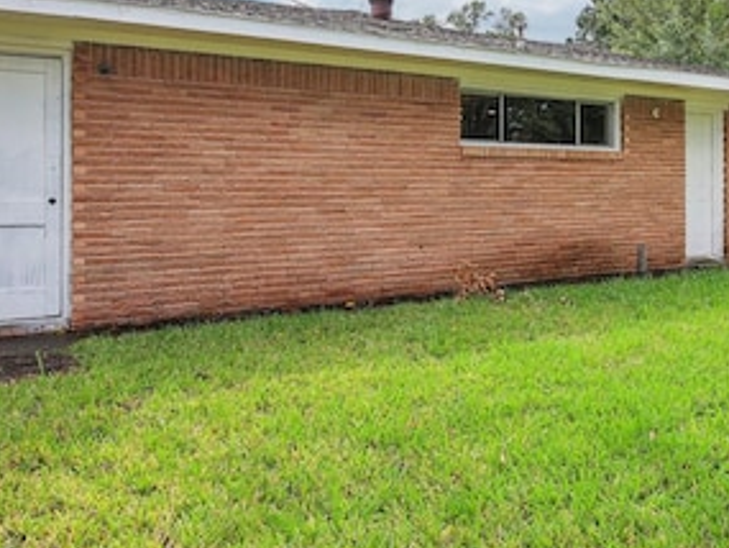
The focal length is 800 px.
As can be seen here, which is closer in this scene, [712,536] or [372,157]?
[712,536]

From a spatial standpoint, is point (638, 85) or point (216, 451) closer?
point (216, 451)

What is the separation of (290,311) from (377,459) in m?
4.49

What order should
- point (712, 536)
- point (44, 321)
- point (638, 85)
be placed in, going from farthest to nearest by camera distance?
point (638, 85) > point (44, 321) > point (712, 536)

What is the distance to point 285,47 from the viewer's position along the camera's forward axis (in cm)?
788

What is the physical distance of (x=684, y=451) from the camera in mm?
3700

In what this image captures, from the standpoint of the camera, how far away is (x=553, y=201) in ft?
32.3

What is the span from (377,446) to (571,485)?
104 centimetres

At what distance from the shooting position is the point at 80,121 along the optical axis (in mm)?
7298

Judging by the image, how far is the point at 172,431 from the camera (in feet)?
14.6

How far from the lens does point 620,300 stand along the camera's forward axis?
26.3ft

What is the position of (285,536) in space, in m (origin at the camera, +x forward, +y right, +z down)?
(3.15, -0.28, 0.99)

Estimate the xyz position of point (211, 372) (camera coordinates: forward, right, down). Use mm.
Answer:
(5693, -1005, 661)

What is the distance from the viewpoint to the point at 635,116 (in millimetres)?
10371

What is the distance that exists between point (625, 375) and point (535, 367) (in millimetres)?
624

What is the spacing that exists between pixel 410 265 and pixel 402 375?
365 centimetres

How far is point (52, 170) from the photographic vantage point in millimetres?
7285

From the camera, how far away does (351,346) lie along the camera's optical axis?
6.40 metres

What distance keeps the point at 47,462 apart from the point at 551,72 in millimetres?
7022

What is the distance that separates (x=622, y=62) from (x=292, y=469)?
821 cm

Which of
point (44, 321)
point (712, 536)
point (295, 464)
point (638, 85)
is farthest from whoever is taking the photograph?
point (638, 85)

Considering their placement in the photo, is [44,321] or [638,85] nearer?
[44,321]

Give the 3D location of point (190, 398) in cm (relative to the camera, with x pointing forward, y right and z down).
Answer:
(508, -101, 74)
